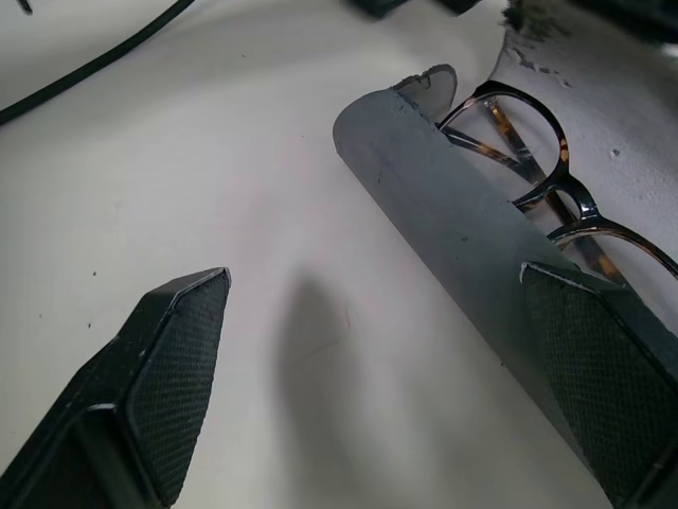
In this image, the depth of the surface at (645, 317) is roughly 67 millimetres.
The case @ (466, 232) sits 118 millimetres from the camera.
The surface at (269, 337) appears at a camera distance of 132 millimetres.
